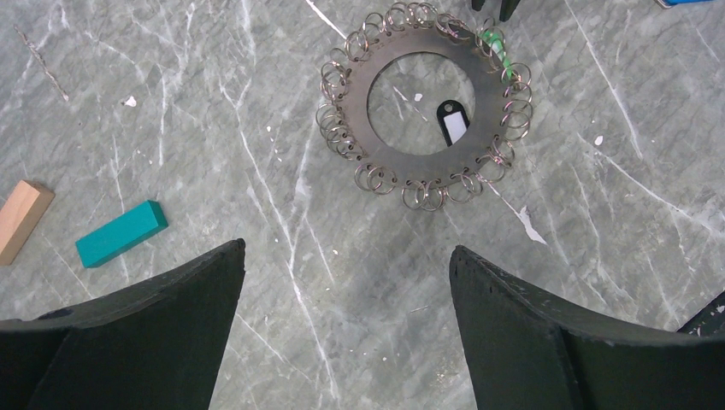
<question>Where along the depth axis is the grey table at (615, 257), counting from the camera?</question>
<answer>Roughly 10.6 inches.</answer>
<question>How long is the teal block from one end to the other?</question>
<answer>Roughly 3.2 inches.</answer>
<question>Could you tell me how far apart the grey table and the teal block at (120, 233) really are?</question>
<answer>Roughly 15.5 inches.</answer>
